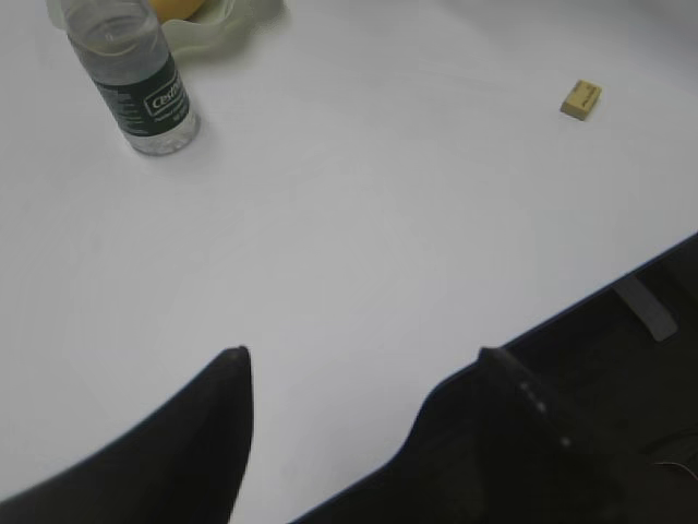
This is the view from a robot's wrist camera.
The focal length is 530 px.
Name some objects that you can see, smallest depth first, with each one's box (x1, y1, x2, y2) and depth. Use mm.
1. clear plastic water bottle: [62, 0, 200, 155]; 350 mm
2. small yellow block: [561, 80, 602, 121]; 441 mm

